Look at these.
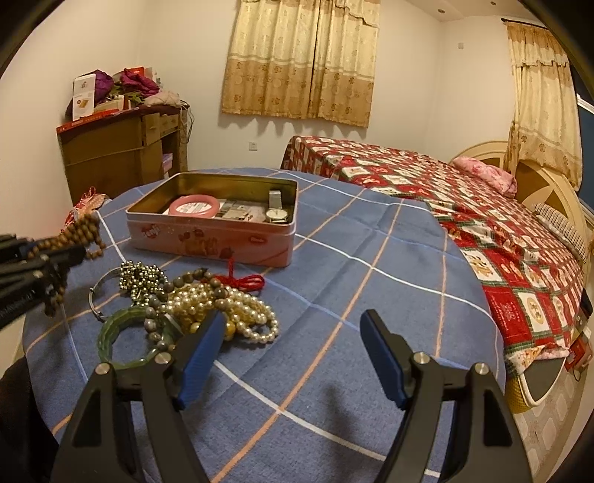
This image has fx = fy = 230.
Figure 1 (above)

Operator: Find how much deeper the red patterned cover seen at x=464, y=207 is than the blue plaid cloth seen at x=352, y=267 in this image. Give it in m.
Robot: 0.189 metres
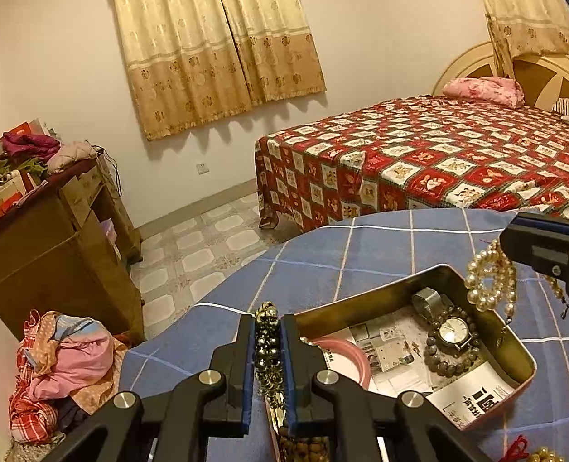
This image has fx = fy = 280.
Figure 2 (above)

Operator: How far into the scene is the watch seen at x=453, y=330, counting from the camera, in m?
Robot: 0.214 metres
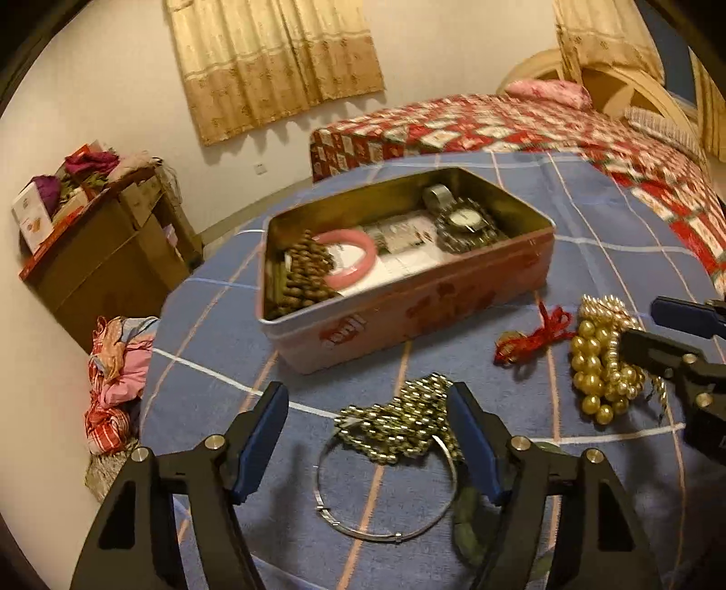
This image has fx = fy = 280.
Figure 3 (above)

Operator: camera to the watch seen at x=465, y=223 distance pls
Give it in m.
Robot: 0.232 metres
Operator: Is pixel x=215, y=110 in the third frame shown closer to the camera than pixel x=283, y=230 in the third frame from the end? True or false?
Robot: false
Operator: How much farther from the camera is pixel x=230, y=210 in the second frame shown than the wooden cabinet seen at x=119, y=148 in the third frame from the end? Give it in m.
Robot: 1.274 metres
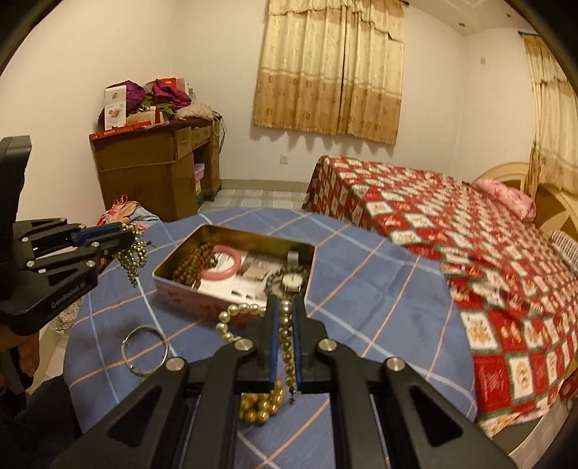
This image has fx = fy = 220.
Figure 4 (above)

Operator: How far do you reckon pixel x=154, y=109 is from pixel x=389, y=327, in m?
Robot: 1.539 metres
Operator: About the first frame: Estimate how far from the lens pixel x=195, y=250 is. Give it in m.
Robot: 0.231 metres
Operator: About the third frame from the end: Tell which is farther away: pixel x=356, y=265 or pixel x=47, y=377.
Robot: pixel x=47, y=377
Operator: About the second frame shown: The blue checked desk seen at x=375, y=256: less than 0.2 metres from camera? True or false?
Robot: false
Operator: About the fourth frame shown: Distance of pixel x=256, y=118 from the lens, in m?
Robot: 1.892 metres
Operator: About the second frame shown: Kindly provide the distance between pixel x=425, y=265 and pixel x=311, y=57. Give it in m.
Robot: 2.304 metres
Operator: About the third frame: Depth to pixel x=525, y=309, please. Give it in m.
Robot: 0.170 metres
